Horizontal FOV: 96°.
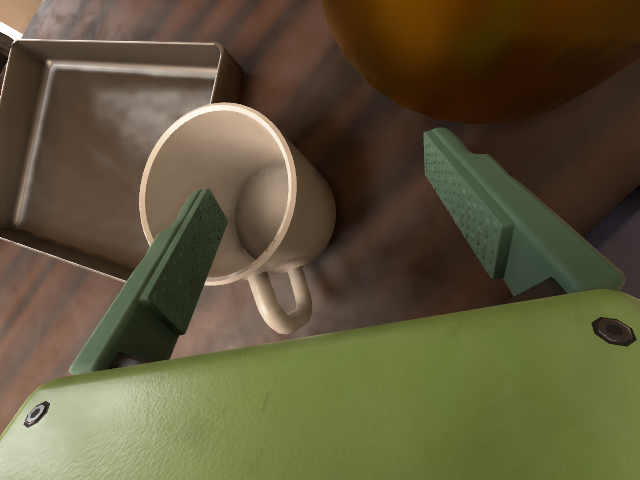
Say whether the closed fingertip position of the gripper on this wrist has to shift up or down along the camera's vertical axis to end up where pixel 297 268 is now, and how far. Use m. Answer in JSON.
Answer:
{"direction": "down", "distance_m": 0.049}

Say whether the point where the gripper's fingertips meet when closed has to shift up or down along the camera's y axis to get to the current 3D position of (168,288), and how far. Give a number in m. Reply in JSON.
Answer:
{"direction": "down", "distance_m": 0.046}

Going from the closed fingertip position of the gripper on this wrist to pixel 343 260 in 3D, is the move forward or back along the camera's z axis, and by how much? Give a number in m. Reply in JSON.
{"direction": "forward", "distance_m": 0.075}

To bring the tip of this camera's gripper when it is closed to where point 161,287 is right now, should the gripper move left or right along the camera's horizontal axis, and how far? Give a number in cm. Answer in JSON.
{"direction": "left", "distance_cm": 5.2}

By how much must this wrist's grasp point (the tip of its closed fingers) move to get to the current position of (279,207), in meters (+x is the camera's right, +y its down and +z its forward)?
(-0.030, 0.003, 0.086)

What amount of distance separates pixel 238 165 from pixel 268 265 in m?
0.102

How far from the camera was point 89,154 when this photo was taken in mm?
297

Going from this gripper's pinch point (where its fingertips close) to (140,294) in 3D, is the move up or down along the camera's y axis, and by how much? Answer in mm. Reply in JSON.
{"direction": "down", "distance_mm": 47}

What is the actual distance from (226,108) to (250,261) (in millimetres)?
112

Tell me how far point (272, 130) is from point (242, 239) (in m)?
0.119

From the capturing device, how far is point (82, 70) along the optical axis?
30.7 cm

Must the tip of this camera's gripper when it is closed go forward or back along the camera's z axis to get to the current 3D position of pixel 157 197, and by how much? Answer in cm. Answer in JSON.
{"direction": "forward", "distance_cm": 2.5}

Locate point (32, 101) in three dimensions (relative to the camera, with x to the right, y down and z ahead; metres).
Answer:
(-0.315, -0.152, 0.317)

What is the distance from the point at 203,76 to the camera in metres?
0.261

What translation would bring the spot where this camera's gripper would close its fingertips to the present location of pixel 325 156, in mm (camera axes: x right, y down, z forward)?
(6, -36, 83)

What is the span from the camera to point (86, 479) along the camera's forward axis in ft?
0.138

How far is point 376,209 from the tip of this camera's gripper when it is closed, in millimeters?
82

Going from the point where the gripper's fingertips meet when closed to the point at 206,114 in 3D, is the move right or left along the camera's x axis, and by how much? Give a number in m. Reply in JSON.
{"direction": "left", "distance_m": 0.058}

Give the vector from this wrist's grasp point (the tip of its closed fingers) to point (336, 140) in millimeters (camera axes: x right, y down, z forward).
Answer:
(15, -48, 81)

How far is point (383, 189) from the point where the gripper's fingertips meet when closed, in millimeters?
84
